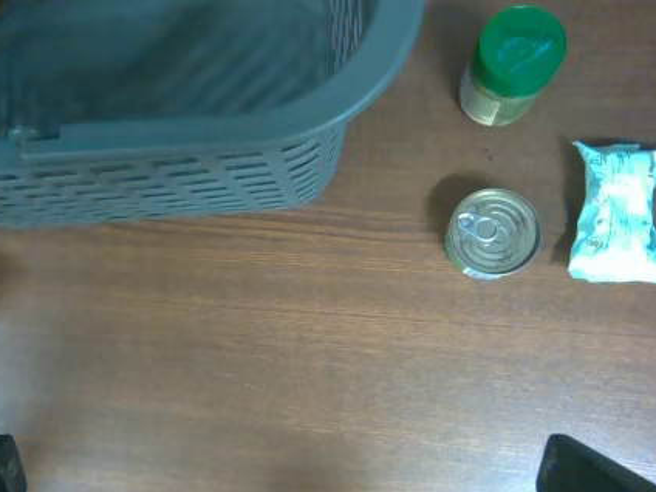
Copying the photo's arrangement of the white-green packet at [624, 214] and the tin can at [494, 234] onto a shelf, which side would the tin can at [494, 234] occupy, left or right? Left.
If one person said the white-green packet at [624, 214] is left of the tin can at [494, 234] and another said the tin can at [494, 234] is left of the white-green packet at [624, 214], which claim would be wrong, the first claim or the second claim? The first claim.
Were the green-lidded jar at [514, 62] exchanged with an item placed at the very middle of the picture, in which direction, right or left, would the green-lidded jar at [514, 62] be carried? Left.
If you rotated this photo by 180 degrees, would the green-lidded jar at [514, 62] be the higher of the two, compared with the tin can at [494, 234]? No.
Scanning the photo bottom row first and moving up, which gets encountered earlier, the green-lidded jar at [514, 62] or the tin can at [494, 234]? The tin can.
